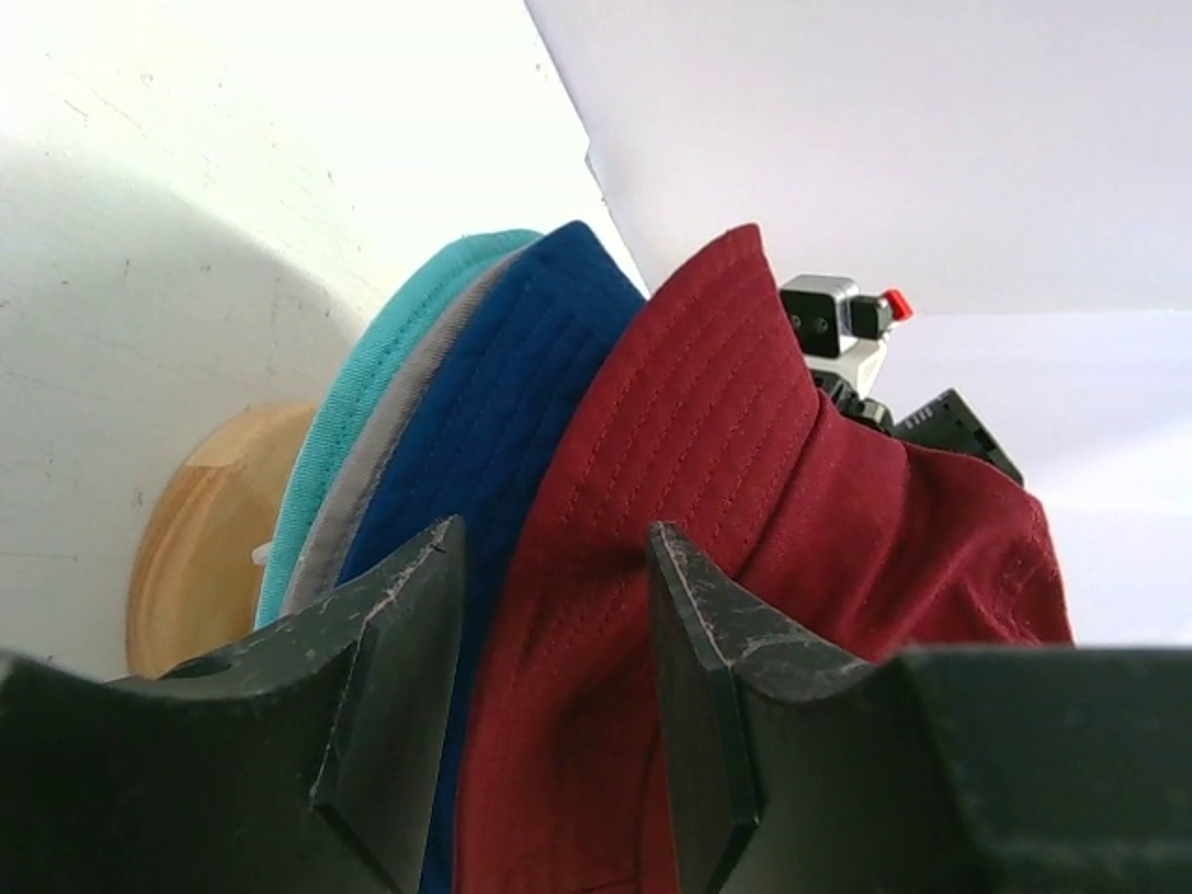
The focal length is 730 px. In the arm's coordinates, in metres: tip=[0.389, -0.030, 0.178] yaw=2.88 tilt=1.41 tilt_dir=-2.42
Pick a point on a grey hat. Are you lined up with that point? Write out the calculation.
Grey hat: pixel (379, 447)
Where the gripper would land, going straight down: (555, 536)
Gap right in the picture ≈ -0.015 m
Gap up in the picture ≈ 0.018 m
Picture right, in the arm's axes = (cos(yaw), sin(yaw)) = (cos(2.88), sin(2.88)) = (-0.966, 0.259)
Picture up, in the arm's axes = (-sin(yaw), cos(yaw)) = (-0.259, -0.966)
Move = gap right · picture right + gap up · picture up = -0.015 · (-0.966, 0.259) + 0.018 · (-0.259, -0.966) = (0.010, -0.021) m
Target = tip + move = (0.389, -0.030) + (0.010, -0.021) = (0.399, -0.051) m
Distance to move = √(0.010² + (-0.021)²) = 0.023 m
Lined up (within 0.02 m)? 0.023 ≥ 0.02, so no
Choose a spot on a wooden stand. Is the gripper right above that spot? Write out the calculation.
Wooden stand: pixel (196, 522)
Where the gripper would land, going straight down: (555, 536)
Gap right in the picture ≈ 0.058 m, after correcting for the viewing angle (in raw pixels, the point is left of the landing spot)
Gap up in the picture ≈ 0.001 m
Picture right, in the arm's axes = (cos(yaw), sin(yaw)) = (cos(2.88), sin(2.88)) = (-0.966, 0.259)
Picture up, in the arm's axes = (-sin(yaw), cos(yaw)) = (-0.259, -0.966)
Move = gap right · picture right + gap up · picture up = 0.058 · (-0.966, 0.259) + 0.001 · (-0.259, -0.966) = (-0.056, 0.014) m
Target = tip + move = (0.389, -0.030) + (-0.056, 0.014) = (0.333, -0.016) m
Distance to move = √((-0.056)² + 0.014²) = 0.058 m
Lined up (within 0.02 m)? 0.058 ≥ 0.02, so no
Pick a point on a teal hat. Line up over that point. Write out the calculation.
Teal hat: pixel (429, 280)
Where the gripper would land, going straight down: (555, 536)
Gap right in the picture ≈ 0.008 m, after correcting for the viewing angle (in raw pixels, the point is left of the landing spot)
Gap up in the picture ≈ 0.059 m
Picture right, in the arm's axes = (cos(yaw), sin(yaw)) = (cos(2.88), sin(2.88)) = (-0.966, 0.259)
Picture up, in the arm's axes = (-sin(yaw), cos(yaw)) = (-0.259, -0.966)
Move = gap right · picture right + gap up · picture up = 0.008 · (-0.966, 0.259) + 0.059 · (-0.259, -0.966) = (-0.023, -0.055) m
Target = tip + move = (0.389, -0.030) + (-0.023, -0.055) = (0.366, -0.085) m
Distance to move = √((-0.023)² + (-0.055)²) = 0.060 m
Lined up before moving (within 0.02 m)? 0.060 ≥ 0.02, so no
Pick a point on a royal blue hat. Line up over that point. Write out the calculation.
Royal blue hat: pixel (503, 410)
Where the gripper would land, going straight down: (555, 536)
Gap right in the picture ≈ 0.006 m, after correcting for the viewing angle (in raw pixels, the point is left of the landing spot)
Gap up in the picture ≈ 0.027 m
Picture right, in the arm's axes = (cos(yaw), sin(yaw)) = (cos(2.88), sin(2.88)) = (-0.966, 0.259)
Picture up, in the arm's axes = (-sin(yaw), cos(yaw)) = (-0.259, -0.966)
Move = gap right · picture right + gap up · picture up = 0.006 · (-0.966, 0.259) + 0.027 · (-0.259, -0.966) = (-0.013, -0.025) m
Target = tip + move = (0.389, -0.030) + (-0.013, -0.025) = (0.376, -0.055) m
Distance to move = √((-0.013)² + (-0.025)²) = 0.028 m
Lined up before moving (within 0.02 m)? 0.028 ≥ 0.02, so no
